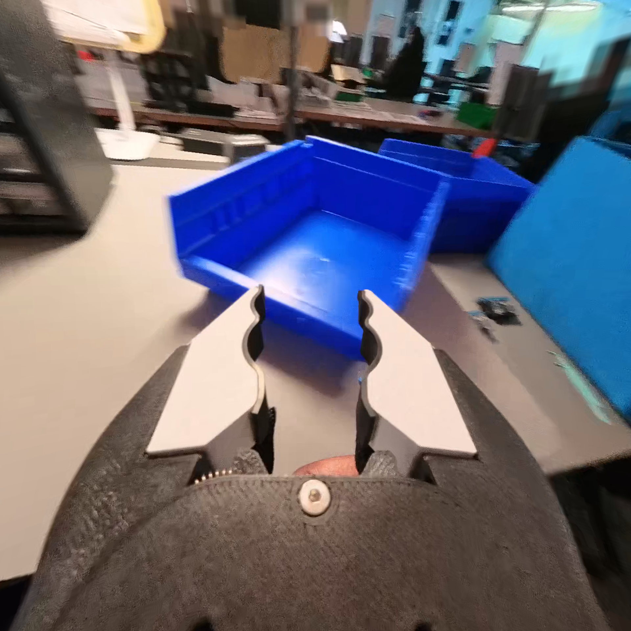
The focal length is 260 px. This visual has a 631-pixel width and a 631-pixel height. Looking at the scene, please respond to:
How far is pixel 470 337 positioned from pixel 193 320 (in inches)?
11.81

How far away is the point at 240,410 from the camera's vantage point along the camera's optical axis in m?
0.07

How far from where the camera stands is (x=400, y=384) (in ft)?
0.26

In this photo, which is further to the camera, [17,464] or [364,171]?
[364,171]

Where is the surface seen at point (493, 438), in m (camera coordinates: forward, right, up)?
(0.066, 0.044, -0.031)

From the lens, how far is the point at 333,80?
1.84 meters

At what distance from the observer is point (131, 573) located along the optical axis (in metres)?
0.04

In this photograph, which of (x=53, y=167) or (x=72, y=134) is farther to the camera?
(x=72, y=134)

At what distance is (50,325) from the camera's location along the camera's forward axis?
242 mm

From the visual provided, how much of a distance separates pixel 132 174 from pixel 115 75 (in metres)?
0.22

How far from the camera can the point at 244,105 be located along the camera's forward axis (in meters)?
1.62

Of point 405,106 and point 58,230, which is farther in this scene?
point 405,106

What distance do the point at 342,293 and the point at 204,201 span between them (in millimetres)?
177

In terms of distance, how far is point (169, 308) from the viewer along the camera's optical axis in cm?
27.3

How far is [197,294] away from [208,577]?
11.11 inches

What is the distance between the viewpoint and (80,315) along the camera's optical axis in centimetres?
25.3

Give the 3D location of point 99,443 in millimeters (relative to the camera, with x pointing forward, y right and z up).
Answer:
(62, -51, -30)

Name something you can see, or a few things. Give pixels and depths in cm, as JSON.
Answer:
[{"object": "empty blue bin", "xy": [307, 259], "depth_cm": 35.9}]
